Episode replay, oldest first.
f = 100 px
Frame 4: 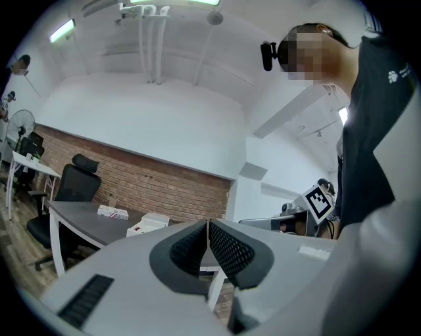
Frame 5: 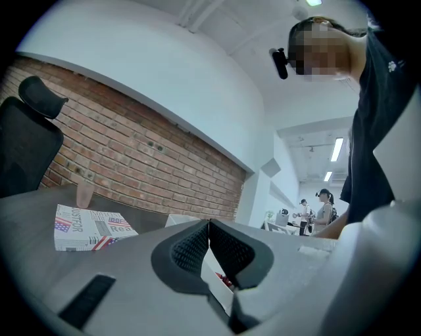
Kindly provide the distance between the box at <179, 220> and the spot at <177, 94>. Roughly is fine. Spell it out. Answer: eighty-three centimetres
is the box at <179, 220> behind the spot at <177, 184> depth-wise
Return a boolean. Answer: false
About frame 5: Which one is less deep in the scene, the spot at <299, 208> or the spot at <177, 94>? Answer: the spot at <177, 94>
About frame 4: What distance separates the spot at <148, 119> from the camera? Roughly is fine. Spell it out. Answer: one hundred nineteen centimetres
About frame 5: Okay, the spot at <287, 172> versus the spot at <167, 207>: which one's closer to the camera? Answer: the spot at <167, 207>
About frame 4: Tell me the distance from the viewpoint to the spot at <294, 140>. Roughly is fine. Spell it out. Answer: two hundred thirty-two centimetres
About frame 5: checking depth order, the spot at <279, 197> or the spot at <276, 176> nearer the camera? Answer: the spot at <276, 176>
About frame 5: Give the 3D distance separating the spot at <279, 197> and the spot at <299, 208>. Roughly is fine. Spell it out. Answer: two hundred fifty-eight centimetres
